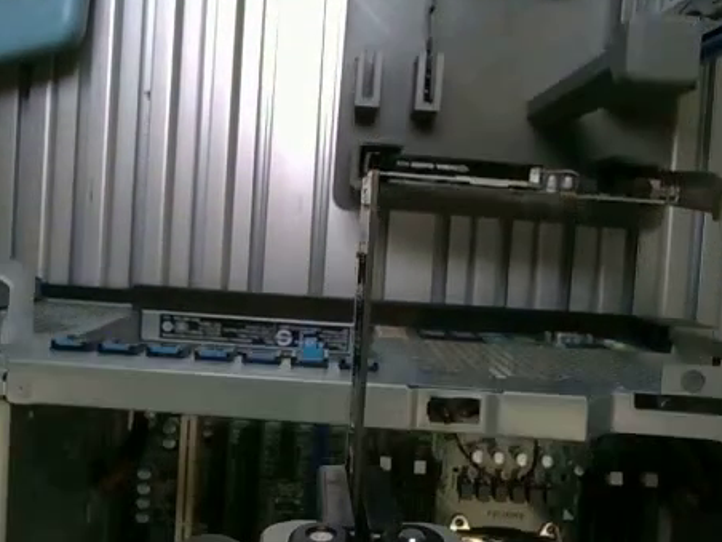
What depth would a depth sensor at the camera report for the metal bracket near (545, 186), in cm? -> About 33.2 centimeters
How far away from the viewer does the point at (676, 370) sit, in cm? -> About 26.2 centimeters
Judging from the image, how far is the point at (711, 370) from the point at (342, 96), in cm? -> About 24.9 centimeters
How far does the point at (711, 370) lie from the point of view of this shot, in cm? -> About 26.2 centimeters
